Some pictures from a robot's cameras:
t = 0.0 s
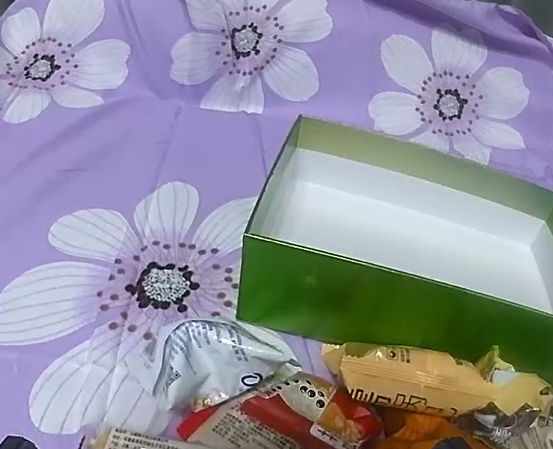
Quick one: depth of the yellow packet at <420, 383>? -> Around 20.9 cm
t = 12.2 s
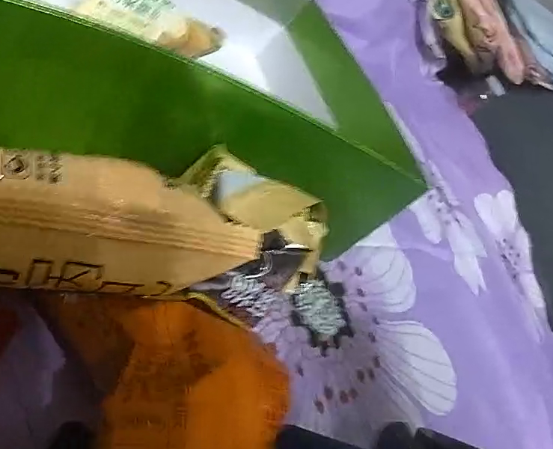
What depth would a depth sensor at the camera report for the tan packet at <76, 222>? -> Around 8.6 cm
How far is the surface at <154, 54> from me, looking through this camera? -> Around 12.4 cm
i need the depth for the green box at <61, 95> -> Around 12.6 cm
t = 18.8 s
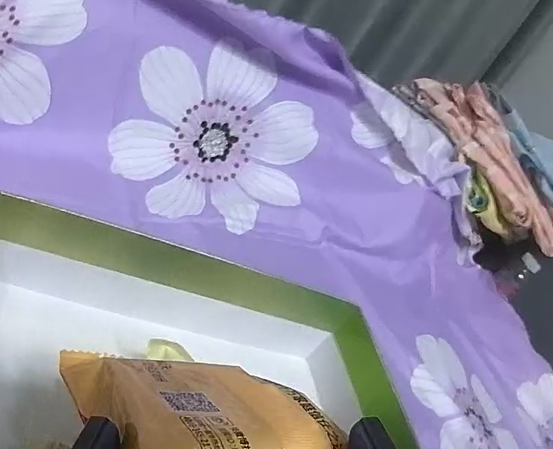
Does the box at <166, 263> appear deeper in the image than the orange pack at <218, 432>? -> Yes
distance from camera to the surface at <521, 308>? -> Around 74.4 cm
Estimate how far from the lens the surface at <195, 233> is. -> Around 42.8 cm
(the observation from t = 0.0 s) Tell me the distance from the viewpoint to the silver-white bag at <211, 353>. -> Around 22.9 cm
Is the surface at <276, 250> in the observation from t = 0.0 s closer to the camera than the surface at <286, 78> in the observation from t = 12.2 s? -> Yes
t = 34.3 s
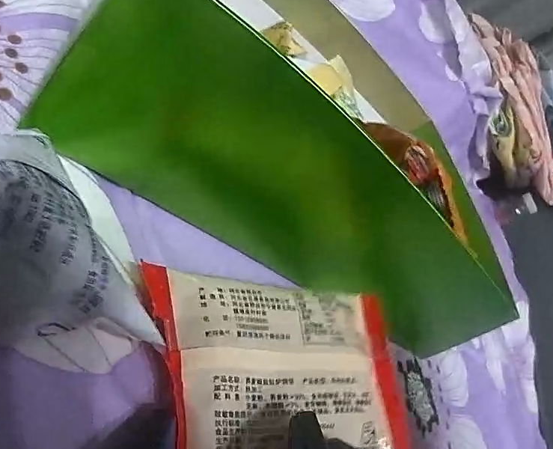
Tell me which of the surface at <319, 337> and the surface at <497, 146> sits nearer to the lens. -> The surface at <319, 337>
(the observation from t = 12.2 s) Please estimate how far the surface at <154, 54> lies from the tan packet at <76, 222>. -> Around 6.2 cm
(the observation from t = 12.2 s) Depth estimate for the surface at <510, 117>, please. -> Around 75.6 cm
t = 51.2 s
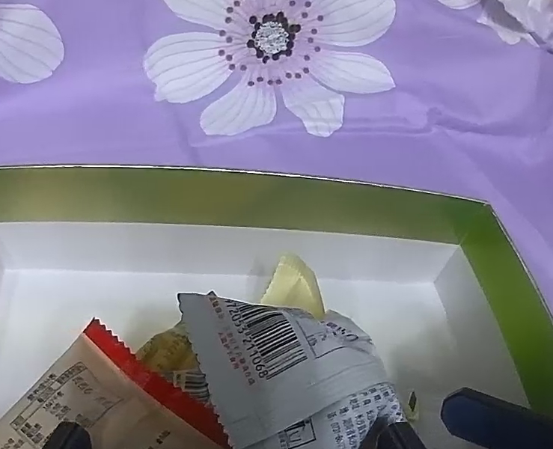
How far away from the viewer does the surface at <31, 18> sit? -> Around 33.1 cm
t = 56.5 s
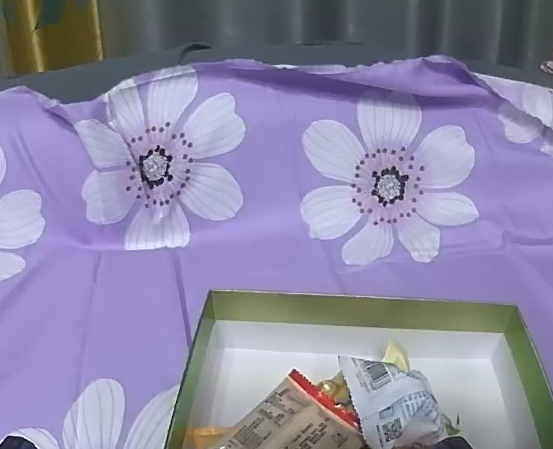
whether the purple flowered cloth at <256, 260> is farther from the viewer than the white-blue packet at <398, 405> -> Yes
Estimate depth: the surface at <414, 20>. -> Around 96.1 cm
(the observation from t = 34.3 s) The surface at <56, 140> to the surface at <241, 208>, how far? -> Around 6.9 cm
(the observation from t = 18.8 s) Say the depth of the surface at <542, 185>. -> Around 75.0 cm
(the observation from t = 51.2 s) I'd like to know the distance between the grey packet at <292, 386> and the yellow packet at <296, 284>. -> Around 8.9 cm
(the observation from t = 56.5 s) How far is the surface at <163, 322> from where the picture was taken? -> Around 43.4 cm
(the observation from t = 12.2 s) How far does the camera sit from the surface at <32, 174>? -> Around 8.2 cm
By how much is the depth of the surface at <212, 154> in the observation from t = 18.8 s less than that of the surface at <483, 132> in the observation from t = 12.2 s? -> 23.8 cm
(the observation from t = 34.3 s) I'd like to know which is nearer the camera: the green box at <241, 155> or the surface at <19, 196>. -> The surface at <19, 196>
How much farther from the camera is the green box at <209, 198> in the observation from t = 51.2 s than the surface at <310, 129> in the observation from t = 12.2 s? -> 4.4 cm
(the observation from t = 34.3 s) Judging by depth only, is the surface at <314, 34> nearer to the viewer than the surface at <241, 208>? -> No
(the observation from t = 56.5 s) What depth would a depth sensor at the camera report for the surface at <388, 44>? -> Around 98.9 cm
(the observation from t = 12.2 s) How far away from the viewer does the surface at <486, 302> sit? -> Around 41.8 cm
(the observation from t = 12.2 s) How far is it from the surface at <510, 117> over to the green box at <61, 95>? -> Around 81.6 cm
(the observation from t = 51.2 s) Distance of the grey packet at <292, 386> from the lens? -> Around 11.3 cm
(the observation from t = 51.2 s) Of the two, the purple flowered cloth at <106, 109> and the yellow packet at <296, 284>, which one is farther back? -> The purple flowered cloth
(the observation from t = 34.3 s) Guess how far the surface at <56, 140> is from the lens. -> Around 13.3 cm
